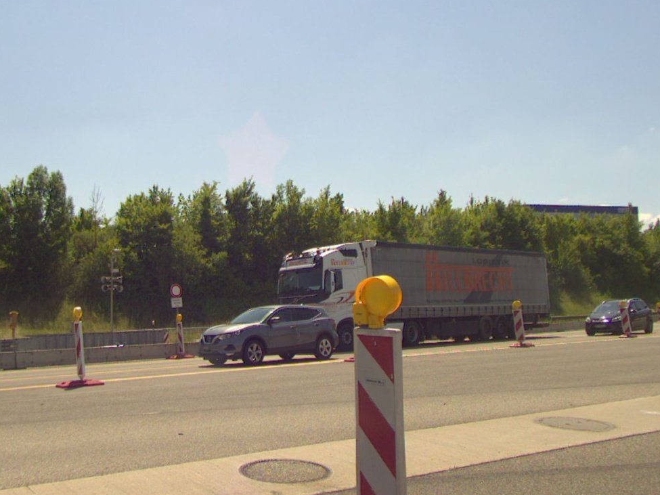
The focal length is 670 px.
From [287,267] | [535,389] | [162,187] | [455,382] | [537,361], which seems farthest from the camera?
[162,187]

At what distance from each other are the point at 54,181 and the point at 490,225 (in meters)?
42.5

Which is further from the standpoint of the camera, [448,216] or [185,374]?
[448,216]

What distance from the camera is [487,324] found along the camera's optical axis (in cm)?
3149

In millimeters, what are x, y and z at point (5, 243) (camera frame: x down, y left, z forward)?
(-375, 24436, 47542)

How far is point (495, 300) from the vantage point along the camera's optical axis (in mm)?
31921

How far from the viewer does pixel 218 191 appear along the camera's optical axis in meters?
58.6

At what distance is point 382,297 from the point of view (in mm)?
26265

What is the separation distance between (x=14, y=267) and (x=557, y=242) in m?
59.8

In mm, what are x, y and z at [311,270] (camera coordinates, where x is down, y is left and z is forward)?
(890, 806, 26927)

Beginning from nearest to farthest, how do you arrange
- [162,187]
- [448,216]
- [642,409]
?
[642,409]
[162,187]
[448,216]

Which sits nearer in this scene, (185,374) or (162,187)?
(185,374)

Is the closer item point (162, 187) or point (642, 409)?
point (642, 409)

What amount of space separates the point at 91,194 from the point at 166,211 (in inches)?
241

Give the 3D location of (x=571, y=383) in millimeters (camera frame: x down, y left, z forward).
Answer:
(2113, -3768, 11675)

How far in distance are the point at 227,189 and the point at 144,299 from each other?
471 inches

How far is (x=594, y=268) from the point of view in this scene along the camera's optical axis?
84218mm

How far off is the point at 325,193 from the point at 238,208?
8.52 m

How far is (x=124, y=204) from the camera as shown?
55.4m

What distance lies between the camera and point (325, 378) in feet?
43.6

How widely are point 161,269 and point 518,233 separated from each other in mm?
36213

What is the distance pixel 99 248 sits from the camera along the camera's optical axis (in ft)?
165

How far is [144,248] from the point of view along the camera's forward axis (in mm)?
53740
